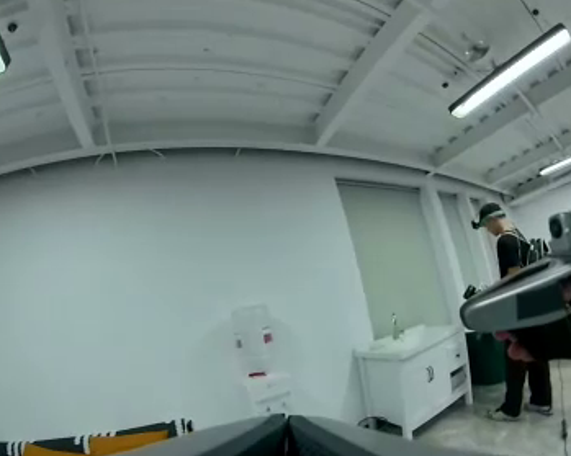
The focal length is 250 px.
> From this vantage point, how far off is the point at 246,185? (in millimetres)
Approx. 2238 millimetres
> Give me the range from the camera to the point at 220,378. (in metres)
Approx. 1.515 metres
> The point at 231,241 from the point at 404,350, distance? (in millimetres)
Approx. 1606 millimetres
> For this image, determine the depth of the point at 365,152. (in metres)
Approx. 2.709 metres
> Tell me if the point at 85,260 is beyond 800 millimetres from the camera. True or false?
True
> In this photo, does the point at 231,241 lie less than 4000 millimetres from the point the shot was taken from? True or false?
True
